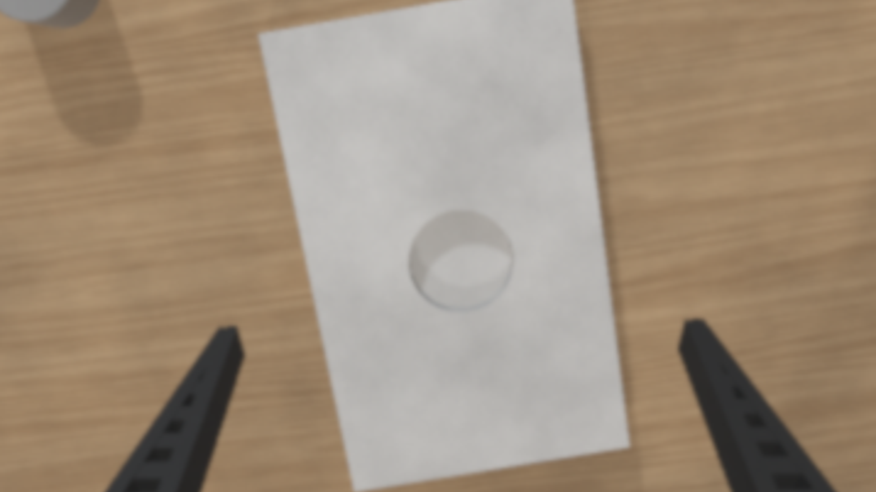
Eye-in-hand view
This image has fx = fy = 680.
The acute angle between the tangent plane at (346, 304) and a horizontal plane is 0°.
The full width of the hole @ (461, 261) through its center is 4.0 cm.
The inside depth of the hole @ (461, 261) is 0.7 cm.
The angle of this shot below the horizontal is 78°.
